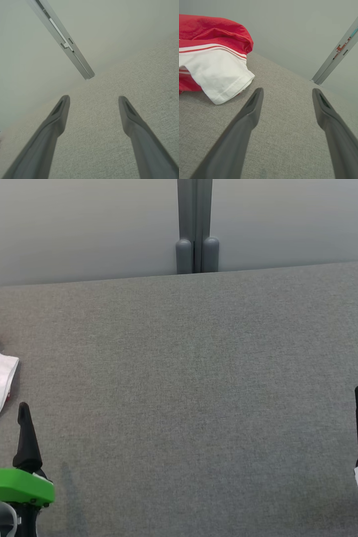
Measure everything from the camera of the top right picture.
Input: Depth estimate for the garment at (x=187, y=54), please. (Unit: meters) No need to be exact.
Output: 0.19
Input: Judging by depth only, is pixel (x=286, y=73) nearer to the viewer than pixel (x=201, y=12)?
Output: Yes.
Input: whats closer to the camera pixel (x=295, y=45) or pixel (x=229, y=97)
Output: pixel (x=229, y=97)
